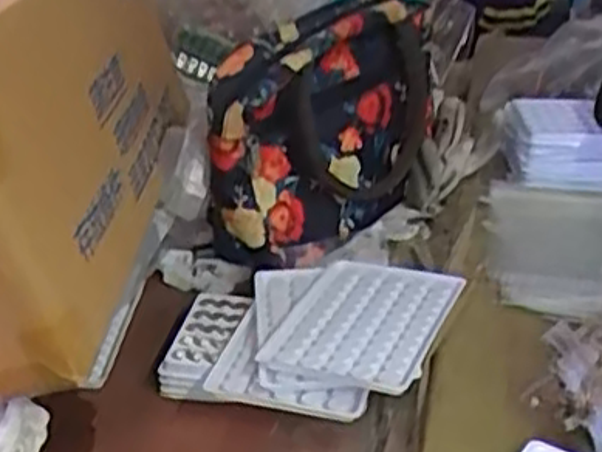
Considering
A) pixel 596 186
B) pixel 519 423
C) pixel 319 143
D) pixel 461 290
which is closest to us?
pixel 519 423

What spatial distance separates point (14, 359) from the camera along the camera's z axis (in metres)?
0.45

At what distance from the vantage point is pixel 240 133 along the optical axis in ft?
1.96

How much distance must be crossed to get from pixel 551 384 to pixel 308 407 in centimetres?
13.3

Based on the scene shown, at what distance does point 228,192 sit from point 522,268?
0.658 feet

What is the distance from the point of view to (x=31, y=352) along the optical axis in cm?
44.8

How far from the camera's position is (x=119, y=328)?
0.62 m

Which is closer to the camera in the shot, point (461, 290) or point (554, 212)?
point (461, 290)

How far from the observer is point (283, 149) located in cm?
64.9

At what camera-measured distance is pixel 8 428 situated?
1.620 feet

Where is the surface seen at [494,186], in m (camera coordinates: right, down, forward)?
(0.148, -0.030, 0.709)

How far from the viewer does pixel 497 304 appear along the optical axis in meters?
0.58

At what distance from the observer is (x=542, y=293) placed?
58.4 cm

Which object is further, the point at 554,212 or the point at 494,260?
the point at 554,212

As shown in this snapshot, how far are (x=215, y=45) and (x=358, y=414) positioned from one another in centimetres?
45.6

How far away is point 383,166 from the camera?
2.310ft

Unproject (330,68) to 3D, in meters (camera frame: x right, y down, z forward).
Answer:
(0.022, -0.118, 0.701)

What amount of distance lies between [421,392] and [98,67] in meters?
0.27

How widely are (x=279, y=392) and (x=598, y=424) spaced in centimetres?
17.6

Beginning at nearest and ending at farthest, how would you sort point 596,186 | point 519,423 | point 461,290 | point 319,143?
1. point 519,423
2. point 461,290
3. point 319,143
4. point 596,186

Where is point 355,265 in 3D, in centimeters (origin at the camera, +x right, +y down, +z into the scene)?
(3.7, 2.7, 62.3)

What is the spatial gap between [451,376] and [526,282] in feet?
0.34

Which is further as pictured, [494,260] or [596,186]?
[596,186]
